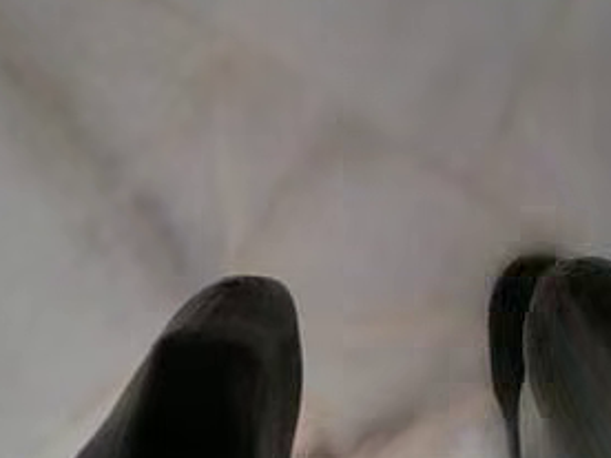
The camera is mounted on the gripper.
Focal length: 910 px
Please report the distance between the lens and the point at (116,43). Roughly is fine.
About 27 inches.
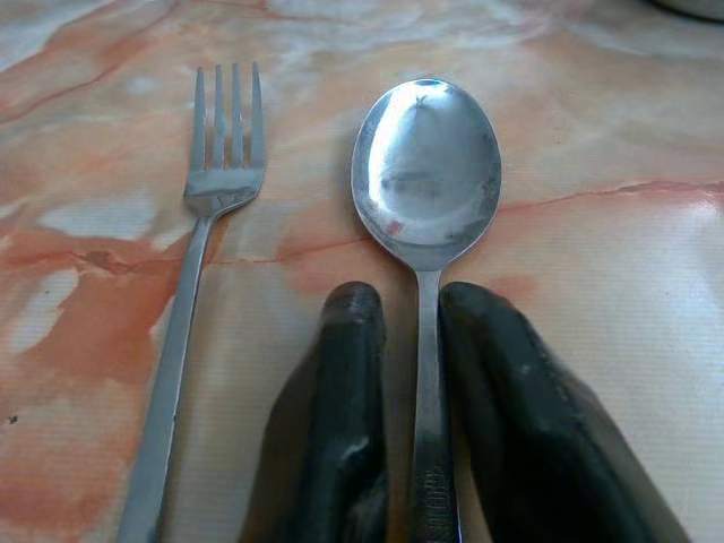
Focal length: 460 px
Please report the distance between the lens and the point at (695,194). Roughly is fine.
About 5 inches.
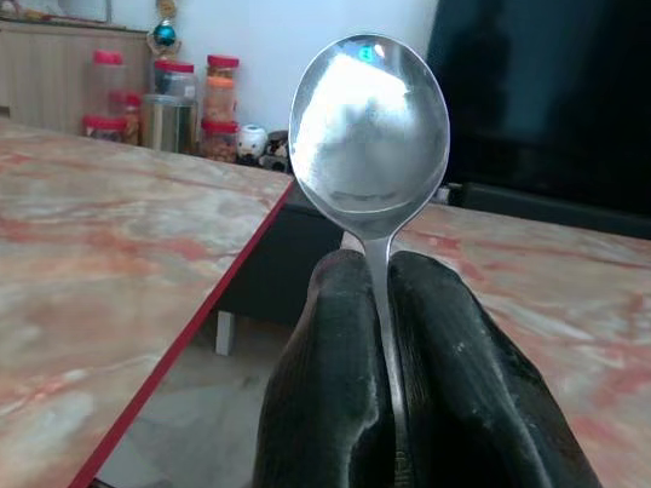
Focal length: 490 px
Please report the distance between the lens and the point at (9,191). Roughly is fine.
About 23 inches.
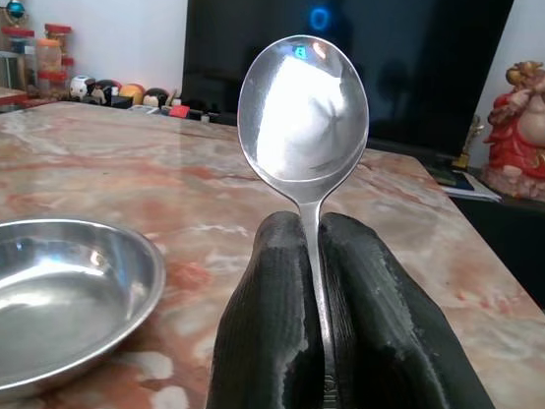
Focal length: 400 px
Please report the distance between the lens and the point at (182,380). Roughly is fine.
About 10 inches.
